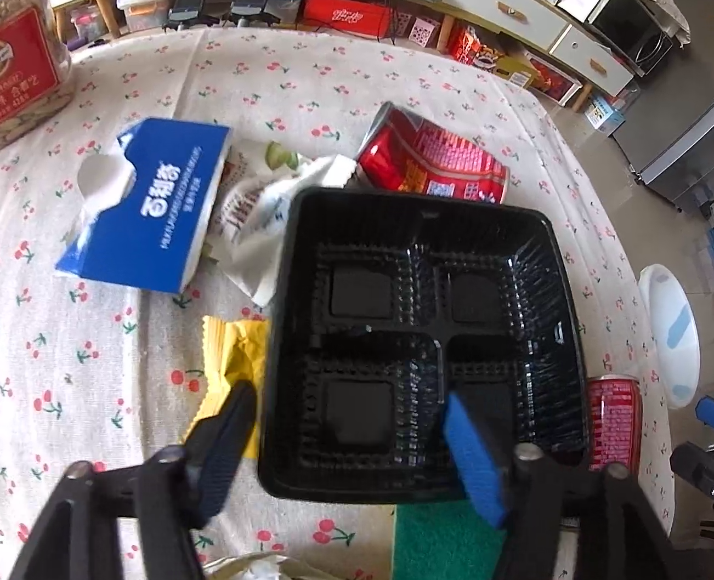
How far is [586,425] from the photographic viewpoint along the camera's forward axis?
97 mm

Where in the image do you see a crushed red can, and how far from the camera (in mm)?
(433, 160), 174 mm

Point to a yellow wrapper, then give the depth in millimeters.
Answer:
(233,352), 124 millimeters

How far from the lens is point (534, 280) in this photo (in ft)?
0.445

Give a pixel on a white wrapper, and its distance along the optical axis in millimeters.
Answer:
(263, 215), 149 millimeters

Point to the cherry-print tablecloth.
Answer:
[33,368]

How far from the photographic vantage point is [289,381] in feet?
0.373

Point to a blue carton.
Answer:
[153,209]

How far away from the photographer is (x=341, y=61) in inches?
9.44

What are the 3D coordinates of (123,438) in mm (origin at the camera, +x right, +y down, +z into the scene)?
(-96, 61, 105)

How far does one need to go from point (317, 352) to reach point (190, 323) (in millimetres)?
59

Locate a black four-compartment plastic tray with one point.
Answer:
(417, 264)

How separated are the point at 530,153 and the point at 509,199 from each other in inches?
3.13

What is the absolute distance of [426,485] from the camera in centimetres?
9.8

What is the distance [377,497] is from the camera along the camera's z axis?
0.090 m

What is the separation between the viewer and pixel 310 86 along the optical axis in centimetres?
21.6

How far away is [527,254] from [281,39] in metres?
0.269

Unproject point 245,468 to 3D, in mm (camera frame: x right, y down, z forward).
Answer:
(-46, 74, 120)

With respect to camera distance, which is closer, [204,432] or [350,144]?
[204,432]

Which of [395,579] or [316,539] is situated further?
[316,539]

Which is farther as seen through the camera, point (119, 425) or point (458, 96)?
point (458, 96)

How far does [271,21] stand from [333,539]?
1111 mm

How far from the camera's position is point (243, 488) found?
116 millimetres
